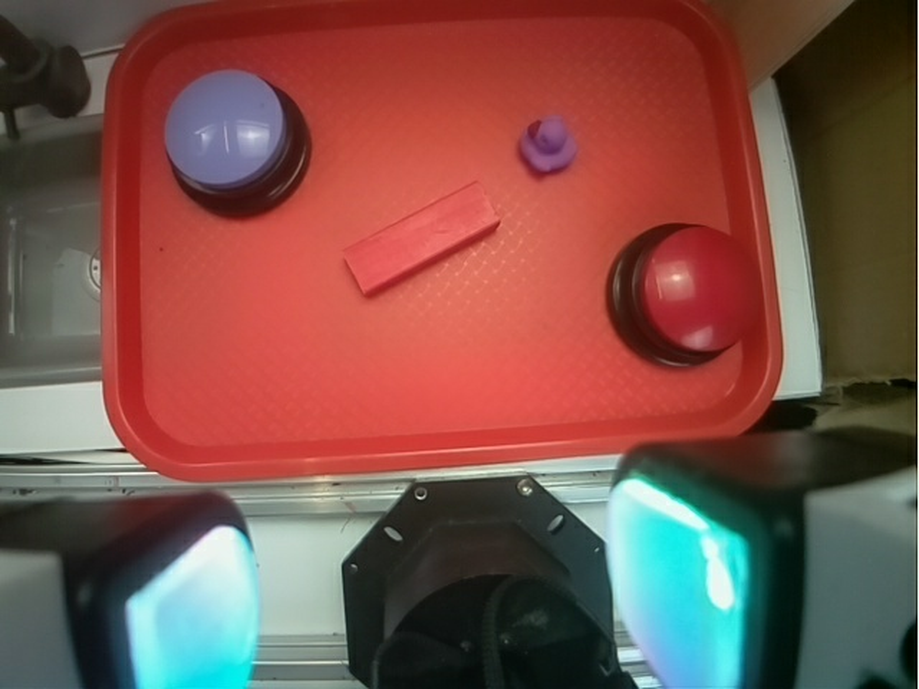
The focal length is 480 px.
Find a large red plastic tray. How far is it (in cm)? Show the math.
Pixel: (430, 418)
Edges: (104, 245), (766, 219)
Span in pixels = √((766 - 104)² + (245 - 219)²) = 663 px
True span ≈ 40.2 cm
Depth = focal length × true span / span in pixels = 480 × 40.2 / 663 = 29.1 cm
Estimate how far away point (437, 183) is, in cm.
29.2
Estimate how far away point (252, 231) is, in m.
0.289
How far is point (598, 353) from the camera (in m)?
0.289
